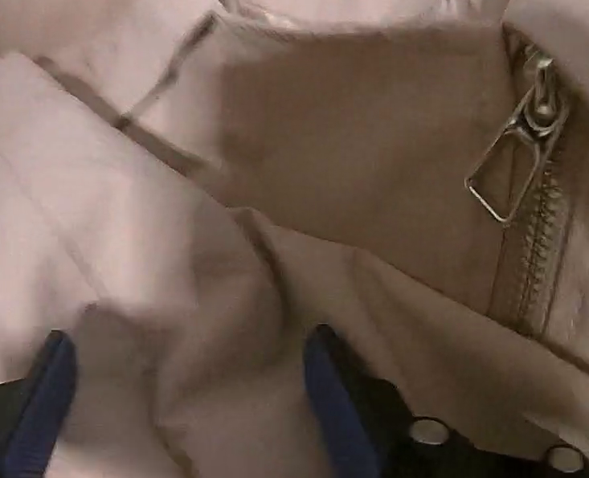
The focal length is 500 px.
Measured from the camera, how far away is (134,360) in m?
0.111

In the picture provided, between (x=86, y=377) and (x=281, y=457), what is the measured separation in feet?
0.159

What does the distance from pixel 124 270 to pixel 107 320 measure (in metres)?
0.013

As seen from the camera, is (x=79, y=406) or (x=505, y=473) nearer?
(x=505, y=473)

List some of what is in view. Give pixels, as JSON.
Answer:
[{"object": "jacket", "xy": [345, 100]}]

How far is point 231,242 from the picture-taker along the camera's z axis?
12.3 cm

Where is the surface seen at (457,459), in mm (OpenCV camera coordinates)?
(27, 34, 69)

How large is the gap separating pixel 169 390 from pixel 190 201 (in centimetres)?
4.8

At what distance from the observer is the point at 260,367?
11.5cm

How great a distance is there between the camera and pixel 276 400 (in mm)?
108

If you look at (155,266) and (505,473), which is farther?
(155,266)

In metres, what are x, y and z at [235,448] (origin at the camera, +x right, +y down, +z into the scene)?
(-0.011, 0.046, 0.102)

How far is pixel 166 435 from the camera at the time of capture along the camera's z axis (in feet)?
0.341

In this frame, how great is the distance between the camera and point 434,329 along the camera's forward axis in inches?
4.39

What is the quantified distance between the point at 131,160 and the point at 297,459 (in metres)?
0.089

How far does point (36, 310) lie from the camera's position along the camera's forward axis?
11.3cm

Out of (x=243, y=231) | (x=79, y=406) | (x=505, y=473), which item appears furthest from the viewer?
(x=243, y=231)

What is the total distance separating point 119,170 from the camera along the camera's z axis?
5.04 inches
